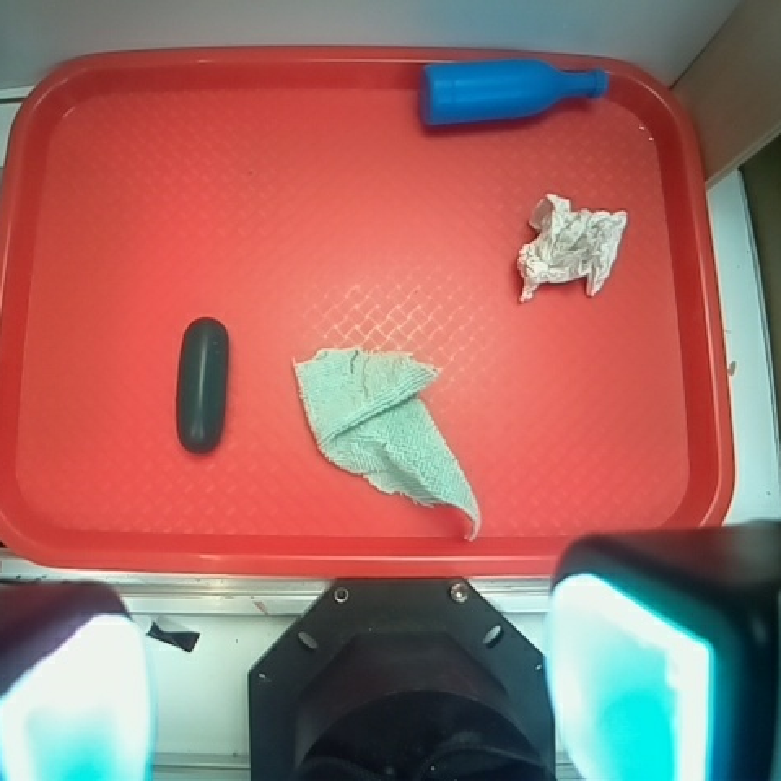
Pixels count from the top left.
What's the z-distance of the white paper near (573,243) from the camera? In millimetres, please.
285 mm

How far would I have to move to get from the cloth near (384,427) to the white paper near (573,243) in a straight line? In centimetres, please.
14.2 cm

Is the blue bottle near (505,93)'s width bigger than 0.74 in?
Yes

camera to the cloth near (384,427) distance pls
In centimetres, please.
28.3 cm

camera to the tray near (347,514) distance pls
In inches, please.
11.5 in

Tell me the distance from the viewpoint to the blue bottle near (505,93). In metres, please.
0.301 m

